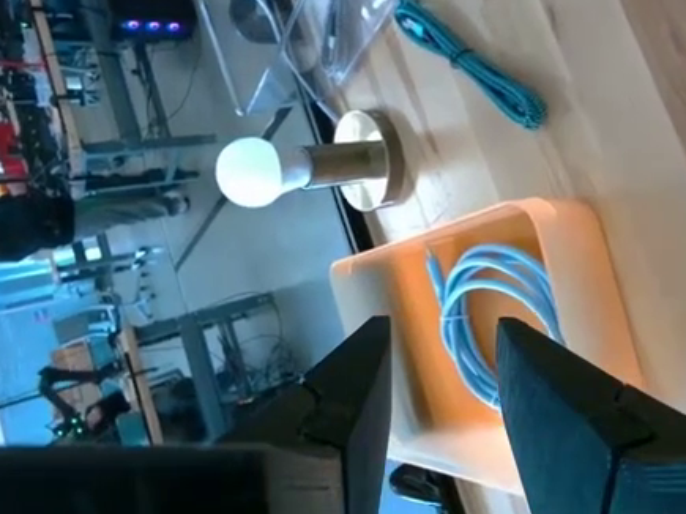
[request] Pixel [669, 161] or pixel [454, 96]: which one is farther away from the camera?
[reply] pixel [454, 96]
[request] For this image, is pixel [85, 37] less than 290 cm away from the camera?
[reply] nope
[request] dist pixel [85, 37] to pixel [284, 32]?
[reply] 374.2 cm
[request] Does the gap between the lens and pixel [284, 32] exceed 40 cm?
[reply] yep
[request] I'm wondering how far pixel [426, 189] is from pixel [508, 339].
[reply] 37.2 cm
